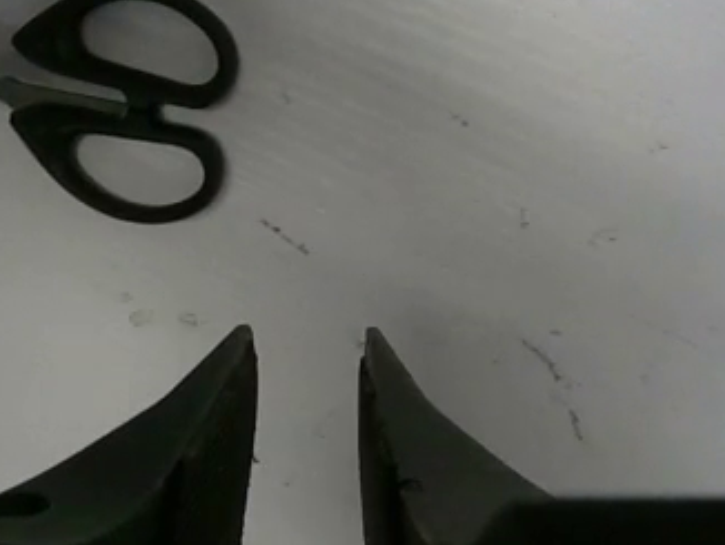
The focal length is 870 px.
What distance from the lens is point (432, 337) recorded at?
248 millimetres

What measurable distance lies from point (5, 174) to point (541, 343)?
161 mm

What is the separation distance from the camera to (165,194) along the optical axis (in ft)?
0.80

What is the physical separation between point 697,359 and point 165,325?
151 millimetres

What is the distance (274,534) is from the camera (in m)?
0.28

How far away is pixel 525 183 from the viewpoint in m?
0.23

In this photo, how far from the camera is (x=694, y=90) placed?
0.21 m

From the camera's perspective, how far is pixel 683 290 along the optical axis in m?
0.23

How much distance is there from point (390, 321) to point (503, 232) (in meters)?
0.04

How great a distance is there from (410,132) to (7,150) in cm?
11.6

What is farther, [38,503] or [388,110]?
[388,110]

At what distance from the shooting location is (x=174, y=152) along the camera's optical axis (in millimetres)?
239

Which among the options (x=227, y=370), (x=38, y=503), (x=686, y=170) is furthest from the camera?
(x=686, y=170)

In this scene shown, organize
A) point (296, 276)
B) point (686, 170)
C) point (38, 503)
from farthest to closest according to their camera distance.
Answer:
point (296, 276)
point (686, 170)
point (38, 503)

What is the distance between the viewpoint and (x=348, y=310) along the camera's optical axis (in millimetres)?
249

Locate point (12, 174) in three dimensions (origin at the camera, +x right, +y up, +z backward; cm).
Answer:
(-10.2, 2.8, -24.9)

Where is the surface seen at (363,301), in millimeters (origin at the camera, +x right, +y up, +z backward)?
(0, -8, -247)

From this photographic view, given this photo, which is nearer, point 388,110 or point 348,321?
point 388,110

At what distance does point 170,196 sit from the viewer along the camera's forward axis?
0.801ft

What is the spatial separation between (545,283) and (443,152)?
1.79 inches

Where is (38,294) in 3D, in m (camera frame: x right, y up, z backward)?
(-0.098, -0.007, -0.261)

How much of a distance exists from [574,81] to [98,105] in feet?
0.41
